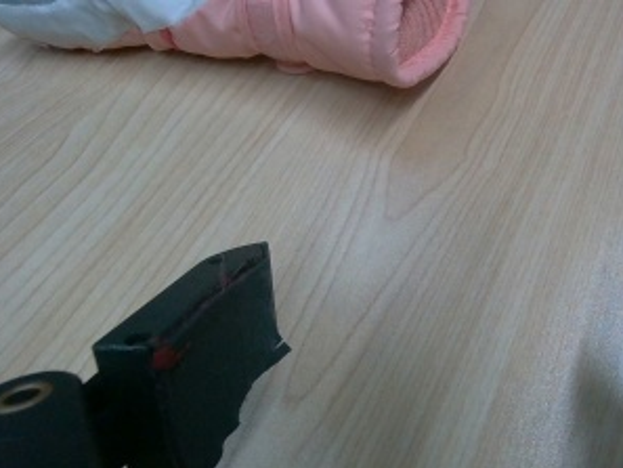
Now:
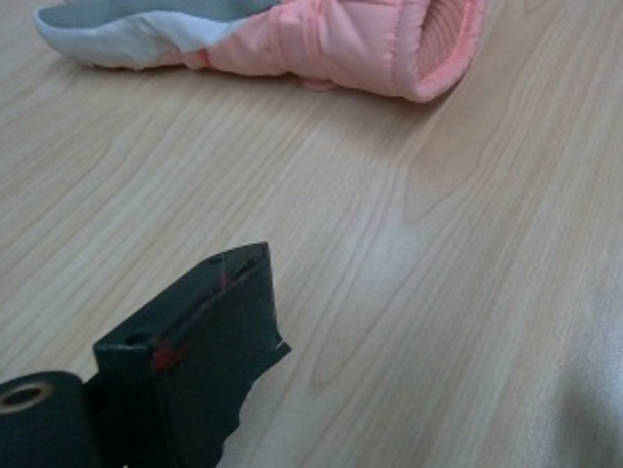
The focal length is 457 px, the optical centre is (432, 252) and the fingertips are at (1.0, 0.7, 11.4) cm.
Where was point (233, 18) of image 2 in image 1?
out of view
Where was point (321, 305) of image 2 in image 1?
[297, 310]
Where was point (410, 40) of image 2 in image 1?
[389, 19]
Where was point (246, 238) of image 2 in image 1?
[216, 237]
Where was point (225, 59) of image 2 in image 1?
[191, 40]
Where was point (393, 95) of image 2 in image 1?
[373, 79]
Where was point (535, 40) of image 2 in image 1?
[528, 19]
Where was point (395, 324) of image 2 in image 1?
[376, 331]
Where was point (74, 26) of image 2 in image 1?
[24, 2]
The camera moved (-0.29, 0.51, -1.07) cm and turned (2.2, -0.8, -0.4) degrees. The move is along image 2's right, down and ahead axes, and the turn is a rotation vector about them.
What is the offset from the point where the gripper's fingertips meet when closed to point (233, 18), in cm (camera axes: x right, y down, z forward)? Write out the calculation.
In image 1: out of view, so can't triangulate
Depth ≈ 17.8 cm
Right of the camera = (x - centre x) * depth / focal length = (233 - 432) * 17.8 / 457 = -7.8 cm
Down from the camera = (y - centre y) * depth / focal length = (18 - 252) * 17.8 / 457 = -9.1 cm
From the fingertips = (right, down, depth) - fingertips = (-7.8, -9.1, 17.8) - (1.0, 0.7, 11.4) = (-8.8, -9.8, 6.4) cm
Between the fingers? no
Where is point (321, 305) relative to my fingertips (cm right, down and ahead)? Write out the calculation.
In image 1: (297, 310)
Lens distortion: small
With the camera's turn undone = (297, 310) rotated by (-2.2, 0.8, 0.4) degrees = (303, 327)
Disparity in y = 327 - 305 = 22 px
Pixels from centre = 327 - 252 = 75 px
Depth = (focal length * move down - pixels from centre * move ahead) / disparity = (457 * 0.51 - 75 * (-1.07)) / 22 = (233.07 - (-80.25)) / 22 = 313.32 / 22 = 14.2 cm
Right of the camera = (x - centre x) * depth / focal length = (321 - 432) * 14.2 / 457 = -3.4 cm
Down from the camera = (y - centre y) * depth / focal length = (305 - 252) * 14.2 / 457 = 1.6 cm
From the fingertips = (right, down, depth) - fingertips = (-3.4, 1.6, 14.2) - (1.0, 0.7, 11.4) = (-4.4, 0.9, 2.8) cm
Between the fingers? no
